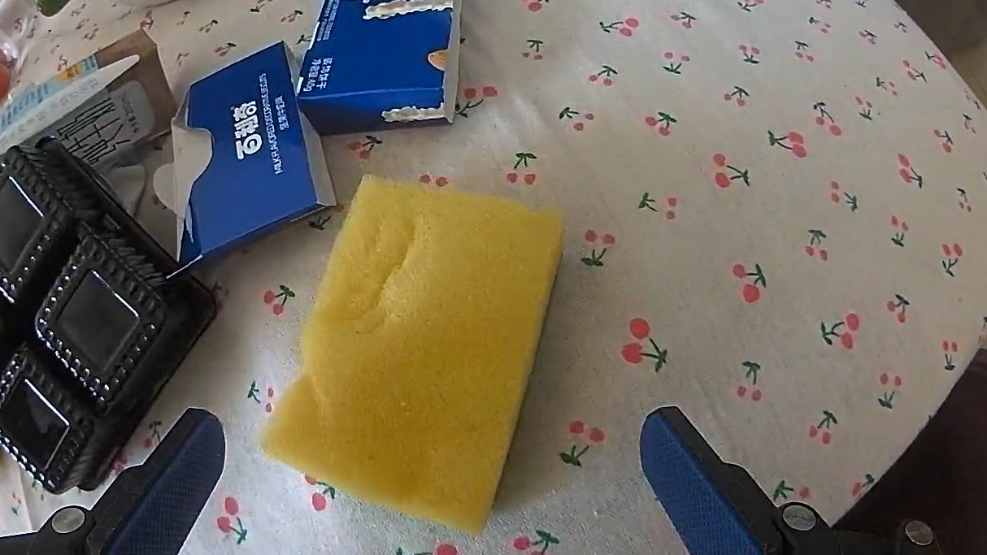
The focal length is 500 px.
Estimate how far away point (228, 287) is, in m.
0.181
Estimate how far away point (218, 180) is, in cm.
16.7
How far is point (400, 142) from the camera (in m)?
0.185
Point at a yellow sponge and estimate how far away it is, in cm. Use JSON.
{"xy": [422, 349], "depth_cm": 12.3}
